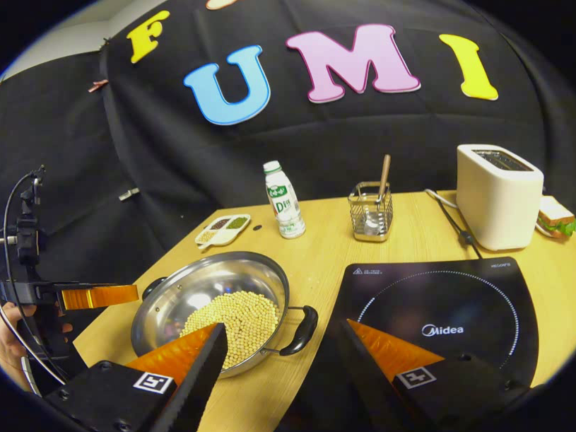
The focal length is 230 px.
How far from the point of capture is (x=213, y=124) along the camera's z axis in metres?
0.769

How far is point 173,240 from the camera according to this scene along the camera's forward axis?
99.9 centimetres

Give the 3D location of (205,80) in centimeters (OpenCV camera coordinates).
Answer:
(-29.5, -56.8, 66.3)

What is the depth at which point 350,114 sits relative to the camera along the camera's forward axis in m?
0.666

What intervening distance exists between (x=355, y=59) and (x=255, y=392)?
3.010 feet

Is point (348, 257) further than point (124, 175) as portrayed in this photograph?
No

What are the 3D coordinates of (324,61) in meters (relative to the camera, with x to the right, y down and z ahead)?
(0.120, -0.564, 0.572)

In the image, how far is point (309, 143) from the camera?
76.5 cm

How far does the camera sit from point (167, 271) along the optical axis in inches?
23.46

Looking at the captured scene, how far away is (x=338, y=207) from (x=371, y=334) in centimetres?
60.7

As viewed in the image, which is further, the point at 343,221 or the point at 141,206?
the point at 141,206

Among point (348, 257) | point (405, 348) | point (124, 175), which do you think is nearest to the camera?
point (405, 348)

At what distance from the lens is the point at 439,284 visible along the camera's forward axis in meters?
0.259

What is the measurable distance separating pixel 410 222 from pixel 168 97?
3.186 ft

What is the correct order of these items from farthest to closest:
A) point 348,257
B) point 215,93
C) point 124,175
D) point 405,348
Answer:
point 124,175, point 215,93, point 348,257, point 405,348

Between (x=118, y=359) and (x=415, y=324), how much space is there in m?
0.558

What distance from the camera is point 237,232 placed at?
0.676 m

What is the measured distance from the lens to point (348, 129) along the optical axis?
698 mm

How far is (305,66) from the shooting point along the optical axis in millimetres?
608

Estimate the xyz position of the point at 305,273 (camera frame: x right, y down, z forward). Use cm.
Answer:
(3.6, 12.9, 44.2)

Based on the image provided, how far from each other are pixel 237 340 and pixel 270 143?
2.338ft

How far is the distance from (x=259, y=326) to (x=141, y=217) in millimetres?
964

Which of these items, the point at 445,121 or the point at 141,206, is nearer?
the point at 445,121
